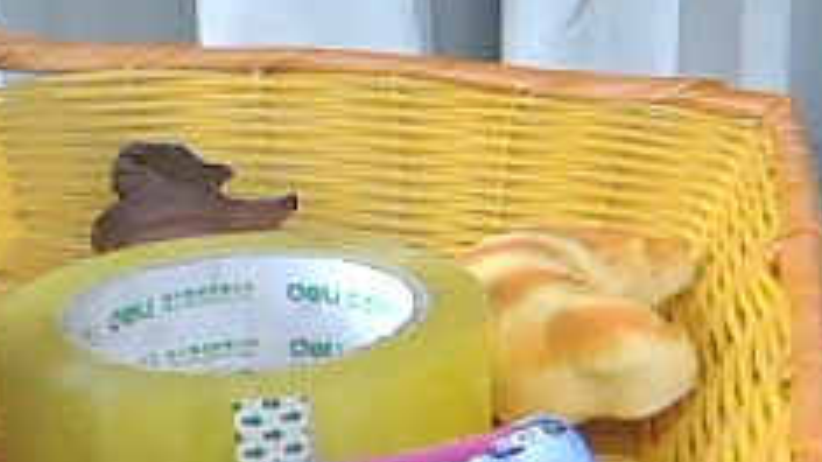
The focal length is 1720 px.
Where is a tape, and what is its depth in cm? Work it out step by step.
Location: (96, 341)
Opposite edges: (2, 445), (488, 380)
Span in pixels = sqrt((488 - 2)^2 + (445 - 380)^2) = 490 px
Real span: about 10.5 cm
Distance from the camera = focal length * real span / span in pixels = 1720 * 10.5 / 490 = 36.9 cm
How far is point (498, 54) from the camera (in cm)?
79.0
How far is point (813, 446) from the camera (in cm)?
30.9
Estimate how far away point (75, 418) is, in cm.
35.2
